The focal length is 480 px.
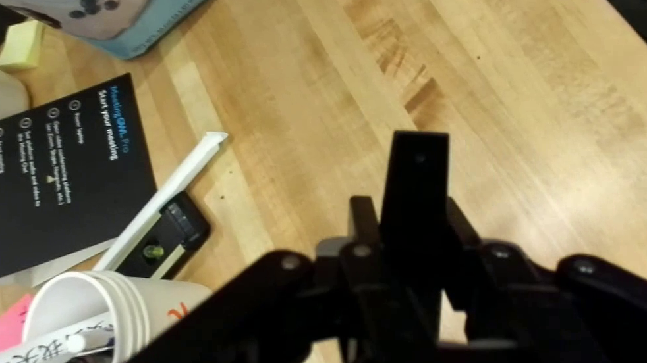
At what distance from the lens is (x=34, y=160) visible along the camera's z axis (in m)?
0.442

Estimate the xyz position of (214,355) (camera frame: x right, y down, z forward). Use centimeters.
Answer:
(-2.0, 3.2, 8.8)

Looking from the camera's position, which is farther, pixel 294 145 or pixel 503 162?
pixel 294 145

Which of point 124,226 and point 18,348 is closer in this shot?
point 18,348

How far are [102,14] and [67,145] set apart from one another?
0.134 m

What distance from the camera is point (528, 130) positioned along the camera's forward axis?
294 mm

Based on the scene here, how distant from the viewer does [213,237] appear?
1.266ft

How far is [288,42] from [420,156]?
26.3 centimetres

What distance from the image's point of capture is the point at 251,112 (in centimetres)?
39.0

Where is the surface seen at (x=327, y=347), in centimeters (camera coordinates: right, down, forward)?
(0.2, 11.3, 33.0)

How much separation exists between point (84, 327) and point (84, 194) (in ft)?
0.516

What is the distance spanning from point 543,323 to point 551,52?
0.814ft

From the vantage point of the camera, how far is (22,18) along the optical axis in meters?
0.836

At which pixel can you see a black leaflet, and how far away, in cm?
(60, 183), 43.1 cm

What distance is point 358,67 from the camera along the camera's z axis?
13.88 inches

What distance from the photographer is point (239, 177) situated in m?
0.384

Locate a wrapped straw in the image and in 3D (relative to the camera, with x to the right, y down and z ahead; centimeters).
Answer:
[166,193], at (-12.7, 1.0, 39.0)

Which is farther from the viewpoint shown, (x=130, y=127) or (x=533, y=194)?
(x=130, y=127)

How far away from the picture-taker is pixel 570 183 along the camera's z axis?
0.279 meters
